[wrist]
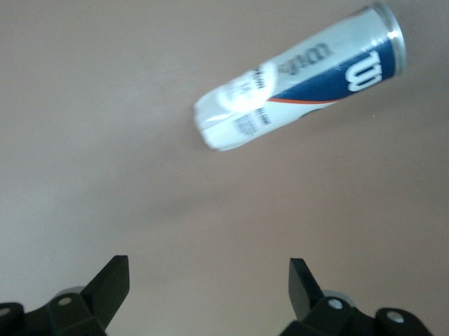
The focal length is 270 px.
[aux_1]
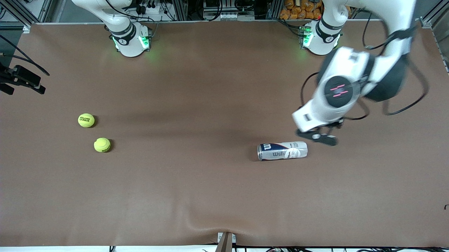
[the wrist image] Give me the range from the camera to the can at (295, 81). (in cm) I'd estimate 27.3 cm.
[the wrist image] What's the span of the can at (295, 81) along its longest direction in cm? 21.8 cm.
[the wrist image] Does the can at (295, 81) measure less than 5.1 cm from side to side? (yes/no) No
